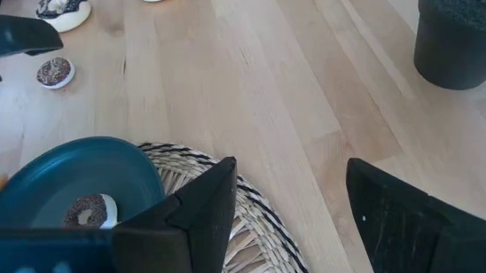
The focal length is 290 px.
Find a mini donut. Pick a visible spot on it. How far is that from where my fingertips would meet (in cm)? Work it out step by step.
Where the fingertips would meet: at (295, 177), depth ~ 10.9 cm
Mini donut: at (99, 203), depth ~ 27.4 cm
Ahead = object depth - fingertip depth = 27.4 - 10.9 = 16.5 cm
Right of the fingertips ~ -17.2 cm
Down from the fingertips ~ 5.3 cm
Distance = sqrt(ahead**2 + right**2 + down**2) = sqrt(16.5**2 + (-17.2)**2 + 5.3**2) = 24.4 cm
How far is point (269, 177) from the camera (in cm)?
29.9
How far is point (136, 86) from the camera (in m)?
0.39
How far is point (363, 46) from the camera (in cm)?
36.9
